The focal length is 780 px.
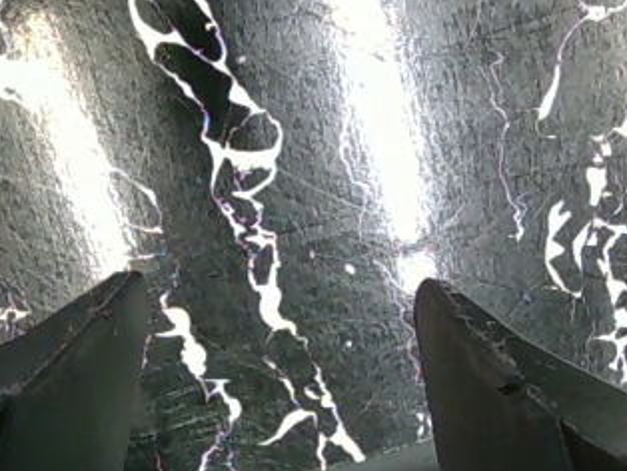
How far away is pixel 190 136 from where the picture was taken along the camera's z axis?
9.99 inches

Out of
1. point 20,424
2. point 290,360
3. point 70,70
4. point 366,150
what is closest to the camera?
point 20,424

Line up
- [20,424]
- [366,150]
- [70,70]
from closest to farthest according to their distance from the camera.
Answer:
1. [20,424]
2. [70,70]
3. [366,150]

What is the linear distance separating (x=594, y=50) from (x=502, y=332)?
7.06 inches

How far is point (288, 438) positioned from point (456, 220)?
0.105 meters

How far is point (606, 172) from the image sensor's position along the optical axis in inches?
11.01

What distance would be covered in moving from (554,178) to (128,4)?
15.7cm

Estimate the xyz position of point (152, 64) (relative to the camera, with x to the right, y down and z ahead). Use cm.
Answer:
(-5.1, -5.4, 24.4)

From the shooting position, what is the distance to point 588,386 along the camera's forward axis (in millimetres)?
94

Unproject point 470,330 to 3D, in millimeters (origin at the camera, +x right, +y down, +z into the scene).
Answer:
(23, 14, 117)

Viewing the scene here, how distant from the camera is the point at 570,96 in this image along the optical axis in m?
0.267

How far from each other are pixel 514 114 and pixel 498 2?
38 millimetres

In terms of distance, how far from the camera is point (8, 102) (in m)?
0.242

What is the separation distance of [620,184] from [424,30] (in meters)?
0.093

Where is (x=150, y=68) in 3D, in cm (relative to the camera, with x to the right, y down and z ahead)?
(-5.2, -5.3, 24.4)

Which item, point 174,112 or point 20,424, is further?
point 174,112

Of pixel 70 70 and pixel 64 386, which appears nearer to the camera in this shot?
pixel 64 386

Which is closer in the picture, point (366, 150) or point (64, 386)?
point (64, 386)

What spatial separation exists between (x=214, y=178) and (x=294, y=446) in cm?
11.2

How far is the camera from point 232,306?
278mm

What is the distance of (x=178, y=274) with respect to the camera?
0.271 metres

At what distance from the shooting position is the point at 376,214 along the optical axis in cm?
27.3

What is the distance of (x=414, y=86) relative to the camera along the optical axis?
0.258 m
